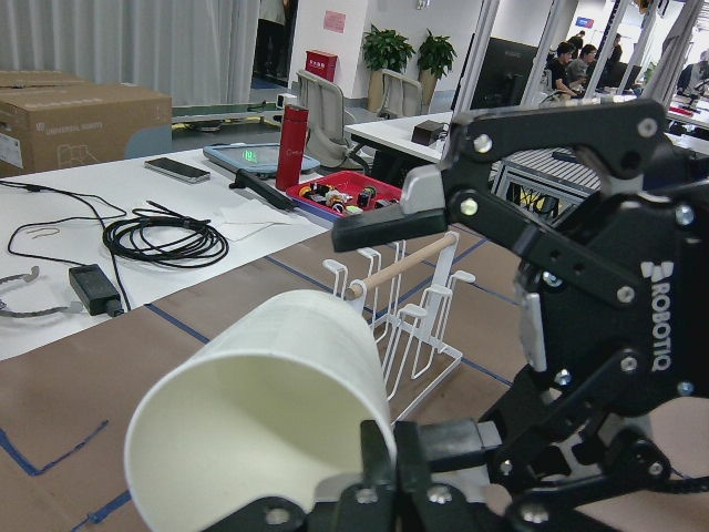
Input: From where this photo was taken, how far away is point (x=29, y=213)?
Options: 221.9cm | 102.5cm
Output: 102.5cm
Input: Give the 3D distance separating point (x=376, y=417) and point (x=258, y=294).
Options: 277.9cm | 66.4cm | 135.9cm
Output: 66.4cm
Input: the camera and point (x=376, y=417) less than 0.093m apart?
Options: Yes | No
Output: No
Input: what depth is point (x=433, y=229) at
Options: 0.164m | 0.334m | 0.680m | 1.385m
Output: 0.164m
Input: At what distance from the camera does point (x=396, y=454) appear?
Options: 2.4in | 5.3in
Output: 5.3in
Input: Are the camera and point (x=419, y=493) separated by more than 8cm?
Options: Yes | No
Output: Yes
